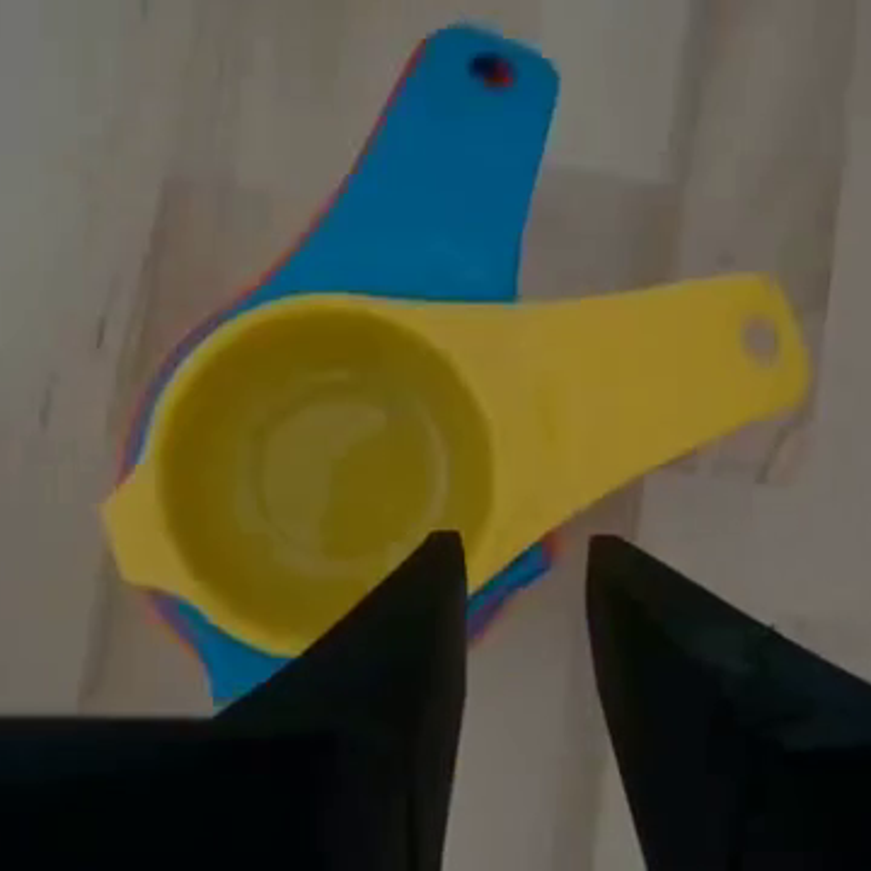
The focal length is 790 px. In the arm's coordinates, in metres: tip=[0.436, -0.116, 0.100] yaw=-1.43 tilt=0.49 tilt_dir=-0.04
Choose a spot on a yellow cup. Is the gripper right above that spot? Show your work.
Yellow cup: pixel (325, 473)
Going straight down, the gripper lands at: (500, 571)
Offset right in the picture ≈ -0.036 m
Offset up in the picture ≈ 0.020 m
Picture right, in the arm's axes = (cos(yaw), sin(yaw)) = (cos(-1.43), sin(-1.43)) = (0.140, -0.990)
Picture up, in the arm's axes = (-sin(yaw), cos(yaw)) = (0.990, 0.140)
Move = offset right × picture right + offset up × picture up = -0.036 × (0.140, -0.990) + 0.020 × (0.990, 0.140) = (0.015, 0.038) m
Target = tip + move = (0.436, -0.116) + (0.015, 0.038) = (0.451, -0.078) m
Length of the move = √(0.015² + 0.038²) = 0.041 m
Lined up (within 0.02 m)? 0.041 ≥ 0.02, so no
